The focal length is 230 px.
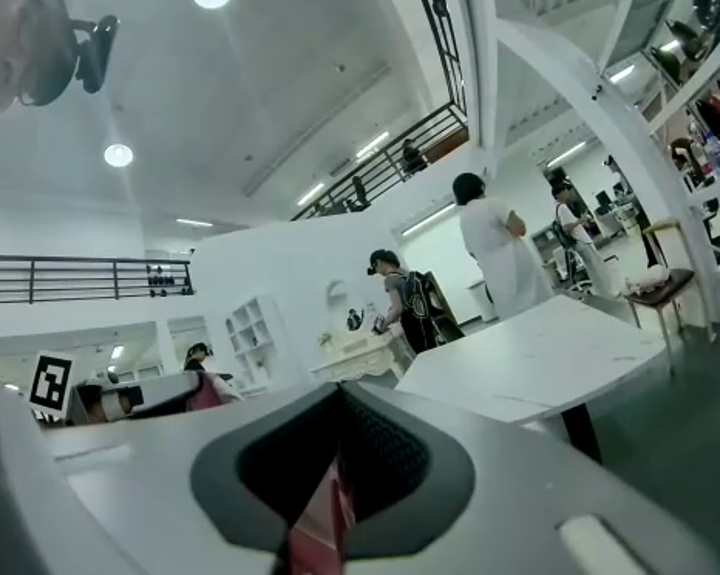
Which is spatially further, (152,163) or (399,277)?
(152,163)

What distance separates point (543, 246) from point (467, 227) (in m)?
3.492

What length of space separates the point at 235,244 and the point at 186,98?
3.362 metres

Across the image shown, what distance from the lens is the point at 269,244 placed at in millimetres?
3182

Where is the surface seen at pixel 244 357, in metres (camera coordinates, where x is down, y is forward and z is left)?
(1.116, 3.322, 1.768)

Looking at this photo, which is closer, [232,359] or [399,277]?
[399,277]

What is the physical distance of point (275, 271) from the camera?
10.393 feet

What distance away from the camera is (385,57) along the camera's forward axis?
13.526 feet

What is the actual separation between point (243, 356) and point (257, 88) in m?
5.356

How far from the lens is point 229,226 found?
7215mm

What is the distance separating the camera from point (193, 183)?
16.771ft

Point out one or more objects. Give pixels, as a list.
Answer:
- cloth [317, 540]

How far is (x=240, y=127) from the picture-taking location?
4.393 meters

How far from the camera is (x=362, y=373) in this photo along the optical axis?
85.12 inches

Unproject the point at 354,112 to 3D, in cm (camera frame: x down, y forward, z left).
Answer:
(-481.3, 543.7, 8.5)

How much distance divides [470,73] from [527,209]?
10.339 ft

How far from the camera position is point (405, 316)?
1.891m

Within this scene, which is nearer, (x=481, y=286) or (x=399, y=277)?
(x=399, y=277)
